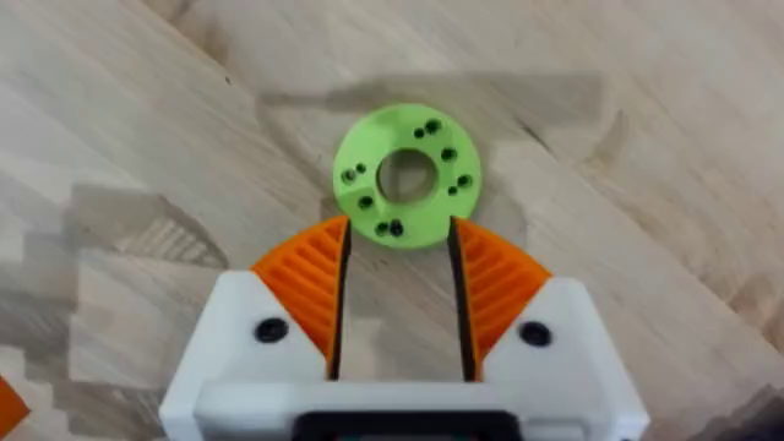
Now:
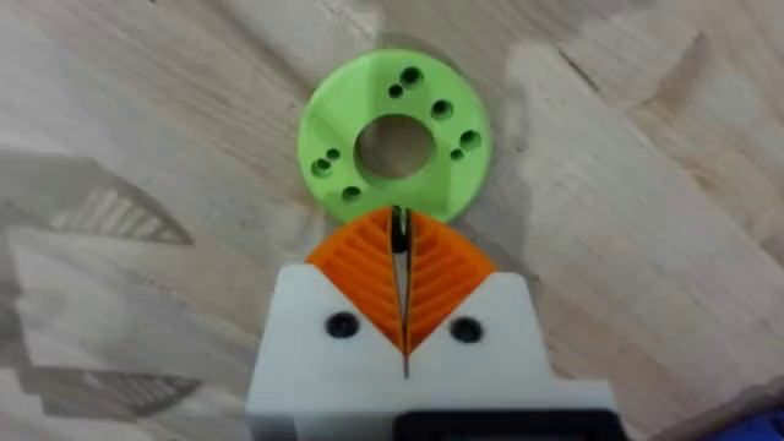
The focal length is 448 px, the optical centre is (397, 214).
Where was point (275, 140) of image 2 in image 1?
[304, 182]
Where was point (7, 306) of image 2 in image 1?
[61, 321]
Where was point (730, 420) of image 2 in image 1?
out of view
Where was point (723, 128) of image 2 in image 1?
[650, 180]
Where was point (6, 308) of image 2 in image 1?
[60, 322]
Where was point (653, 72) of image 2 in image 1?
[591, 138]
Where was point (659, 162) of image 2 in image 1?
[604, 206]
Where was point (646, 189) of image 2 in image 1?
[596, 228]
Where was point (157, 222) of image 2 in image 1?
[203, 247]
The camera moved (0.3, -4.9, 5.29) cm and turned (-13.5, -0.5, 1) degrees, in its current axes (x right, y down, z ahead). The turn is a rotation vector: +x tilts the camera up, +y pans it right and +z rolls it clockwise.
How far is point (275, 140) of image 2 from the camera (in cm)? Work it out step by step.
In image 1: (304, 182)
Lens distortion: small
Without the rotation = (304, 182) rotated by (13.5, 0.5, -1) degrees = (302, 74)
Shift in y = 74 − 140 = -66 px
Pixels from centre = 74 − 214 = -140 px
Depth = (focal length × move down − pixels from centre × move ahead) / shift = (448 × (-4.9) − (-140) × 5.29) / (-66) = (-2195.2 − (-740.6)) / (-66) = -1454.6 / (-66) = 22.0 cm
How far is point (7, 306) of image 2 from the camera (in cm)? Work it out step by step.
In image 1: (61, 321)
Lens distortion: small
Without the rotation = (61, 321) rotated by (13.5, 0.5, -1) degrees = (78, 219)
Shift in y = 219 − 306 = -87 px
Pixels from centre = 219 − 214 = 5 px
Depth = (focal length × move down − pixels from centre × move ahead) / shift = (448 × (-4.9) − 5 × 5.29) / (-87) = (-2195.2 − 26.45) / (-87) = -2221.65 / (-87) = 25.5 cm
